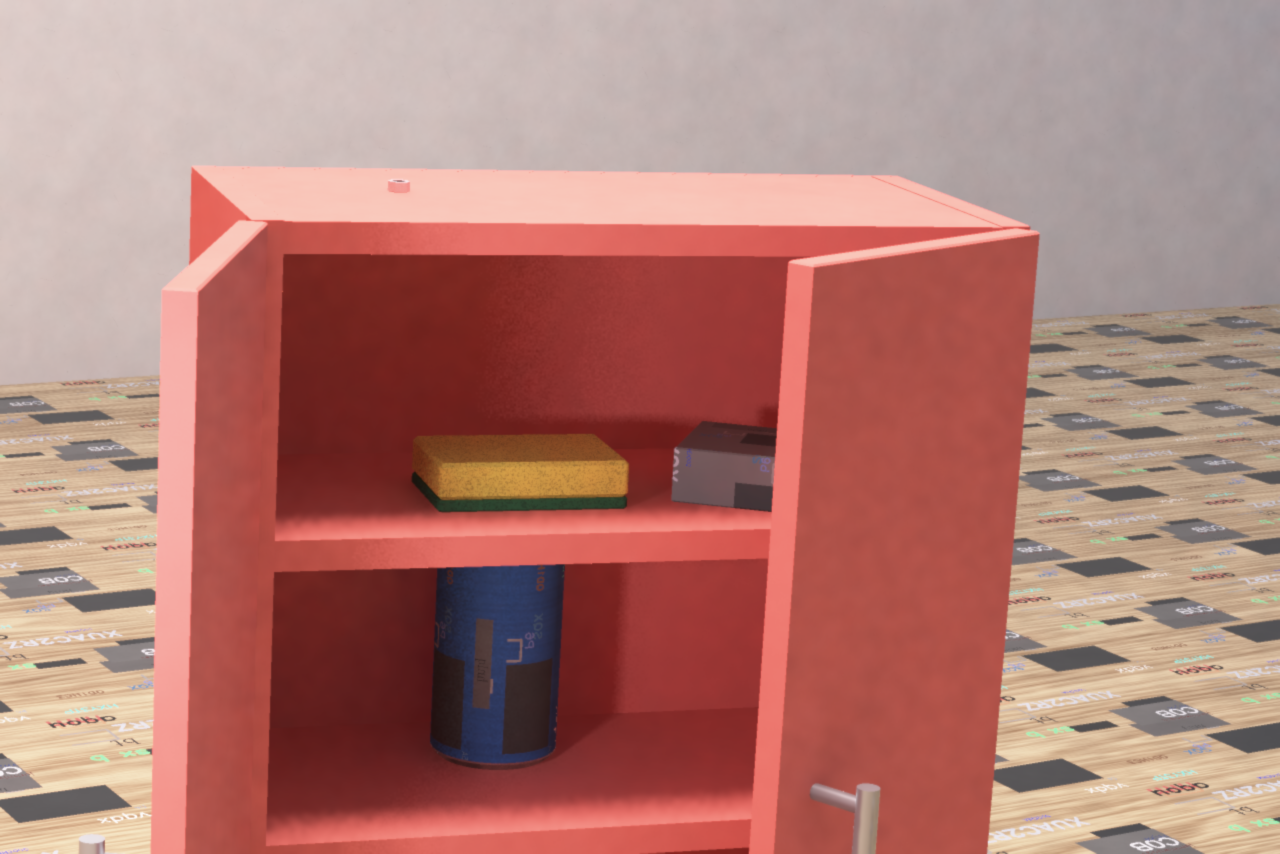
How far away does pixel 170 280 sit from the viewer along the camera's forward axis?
12.997 ft

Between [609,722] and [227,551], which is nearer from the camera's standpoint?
[227,551]

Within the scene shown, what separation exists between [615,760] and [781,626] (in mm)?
244

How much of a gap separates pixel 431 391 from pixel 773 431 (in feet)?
0.60

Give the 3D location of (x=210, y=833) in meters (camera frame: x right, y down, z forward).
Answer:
(-0.185, 0.175, 1.279)

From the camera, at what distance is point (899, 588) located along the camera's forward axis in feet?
4.61

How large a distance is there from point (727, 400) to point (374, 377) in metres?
0.20

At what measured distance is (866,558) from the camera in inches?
54.32

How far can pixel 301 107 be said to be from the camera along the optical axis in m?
4.01

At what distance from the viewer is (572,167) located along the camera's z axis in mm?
4259

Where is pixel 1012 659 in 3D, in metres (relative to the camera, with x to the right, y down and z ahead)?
(0.363, 0.227, 2.892)

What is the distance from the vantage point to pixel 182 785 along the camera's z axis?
1.21 m

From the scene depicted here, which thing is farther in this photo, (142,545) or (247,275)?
(142,545)

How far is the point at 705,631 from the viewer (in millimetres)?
1643

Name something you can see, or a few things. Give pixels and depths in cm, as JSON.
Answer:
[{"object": "nut", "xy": [399, 186], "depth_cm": 145.3}, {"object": "can", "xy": [496, 664], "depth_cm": 151.7}]

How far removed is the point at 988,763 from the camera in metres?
1.50

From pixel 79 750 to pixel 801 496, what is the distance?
4.239ft
